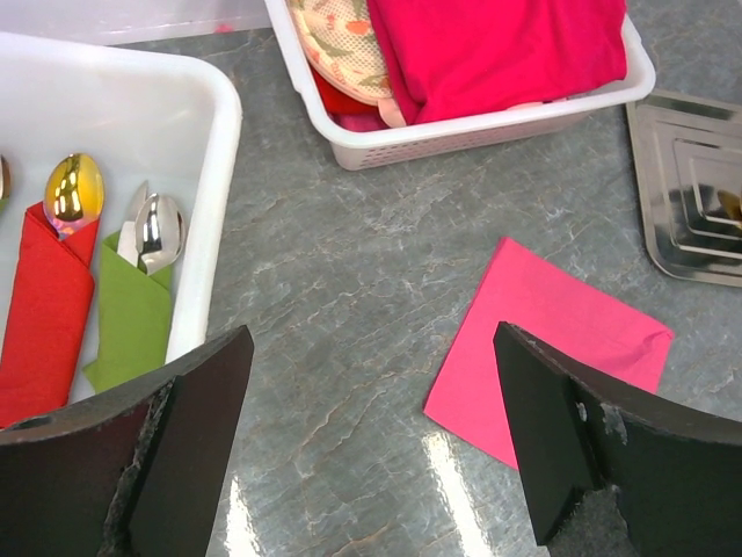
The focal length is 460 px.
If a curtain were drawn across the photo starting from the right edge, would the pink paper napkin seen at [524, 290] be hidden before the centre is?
yes
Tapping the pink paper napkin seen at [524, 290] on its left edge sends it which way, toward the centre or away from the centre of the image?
away from the centre
